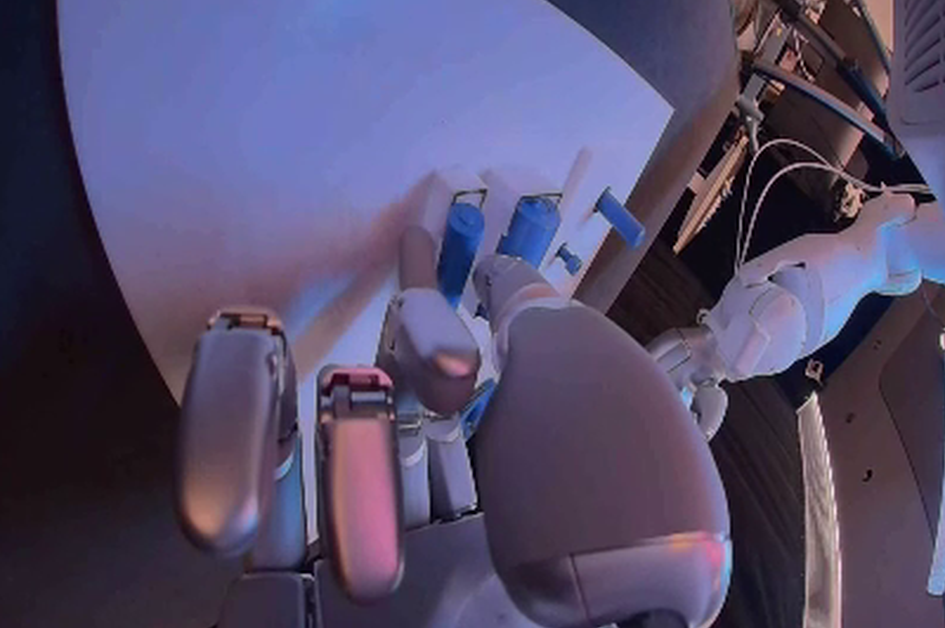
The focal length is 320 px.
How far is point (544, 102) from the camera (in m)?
0.132
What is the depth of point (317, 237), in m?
0.099
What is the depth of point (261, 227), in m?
0.081
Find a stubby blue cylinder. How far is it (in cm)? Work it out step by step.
Pixel: (532, 227)
Endpoints: (510, 219), (551, 237)
Size in pixels = √((551 - 510)² + (237 - 219)²) = 45 px
Physical size ≈ 2.1 cm
Distance = focal length · physical size / size in pixels = 320 · 2.1 / 45 = 14.9 cm
